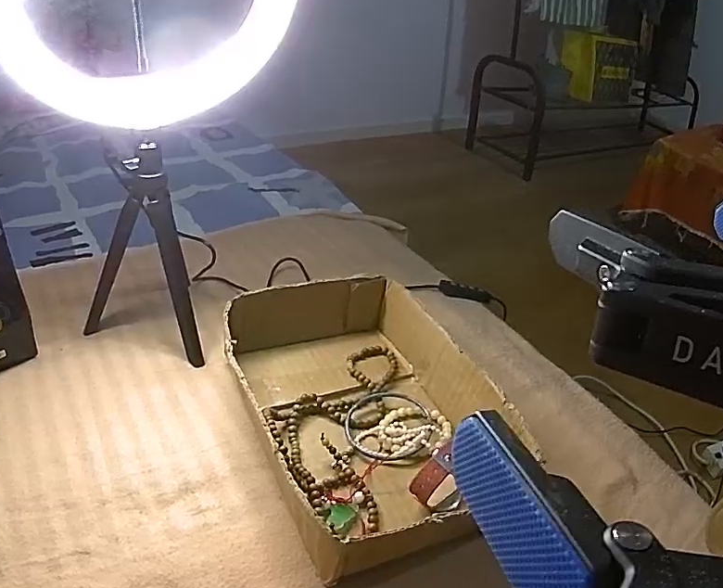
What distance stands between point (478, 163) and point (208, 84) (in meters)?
1.711

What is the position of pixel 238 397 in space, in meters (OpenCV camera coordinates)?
(-0.103, 0.090, 0.479)

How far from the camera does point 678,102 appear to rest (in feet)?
8.415

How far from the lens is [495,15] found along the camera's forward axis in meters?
2.199

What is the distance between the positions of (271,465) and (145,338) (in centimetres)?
20.2

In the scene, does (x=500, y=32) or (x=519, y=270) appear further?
(x=500, y=32)

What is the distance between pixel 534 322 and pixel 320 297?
2.659 ft

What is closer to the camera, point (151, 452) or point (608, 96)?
point (151, 452)

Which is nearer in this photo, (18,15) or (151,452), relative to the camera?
(18,15)

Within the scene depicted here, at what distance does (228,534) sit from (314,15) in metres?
1.807

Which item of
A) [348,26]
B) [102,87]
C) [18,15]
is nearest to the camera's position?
[18,15]

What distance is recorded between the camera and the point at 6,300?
43.0 centimetres

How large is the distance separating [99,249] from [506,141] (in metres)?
1.915

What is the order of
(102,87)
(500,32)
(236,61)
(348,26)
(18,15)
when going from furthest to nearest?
(500,32)
(348,26)
(236,61)
(102,87)
(18,15)

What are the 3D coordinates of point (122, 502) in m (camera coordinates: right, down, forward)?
(-0.162, 0.153, 0.365)

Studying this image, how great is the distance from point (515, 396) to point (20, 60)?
1.670ft

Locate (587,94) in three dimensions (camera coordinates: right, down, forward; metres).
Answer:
(0.933, -0.744, 2.048)

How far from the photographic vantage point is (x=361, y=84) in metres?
2.029

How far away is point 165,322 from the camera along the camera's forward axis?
55.2cm

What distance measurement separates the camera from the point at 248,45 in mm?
424

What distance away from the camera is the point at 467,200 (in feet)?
5.660

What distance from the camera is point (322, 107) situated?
1989mm

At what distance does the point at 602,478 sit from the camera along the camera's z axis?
1.454 ft
